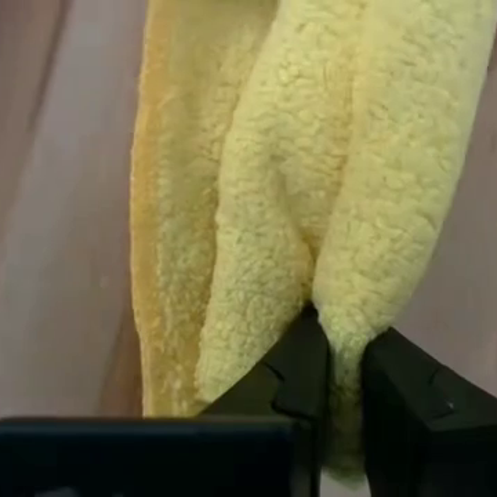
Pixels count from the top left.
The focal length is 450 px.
For the jaws to reach the yellow towel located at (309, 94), they need to travel one centimetre left, five centimetres up and one centimetre forward.
